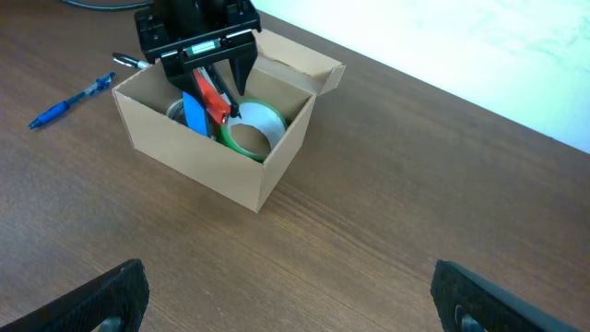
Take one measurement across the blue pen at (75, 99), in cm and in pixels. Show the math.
Real size: about 13.9 cm
Edges: (29, 128), (114, 76)
Size in pixels = sqrt((114 - 29)^2 + (128 - 76)^2) = 100 px
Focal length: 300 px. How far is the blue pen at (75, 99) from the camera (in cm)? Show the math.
Depth = focal length * real size / size in pixels = 300 * 13.9 / 100 = 41.7 cm
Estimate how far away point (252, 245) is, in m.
0.352
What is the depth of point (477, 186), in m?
0.469
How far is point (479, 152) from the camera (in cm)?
51.8
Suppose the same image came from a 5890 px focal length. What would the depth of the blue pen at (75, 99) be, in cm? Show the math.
Depth = focal length * real size / size in pixels = 5890 * 13.9 / 100 = 818.7 cm
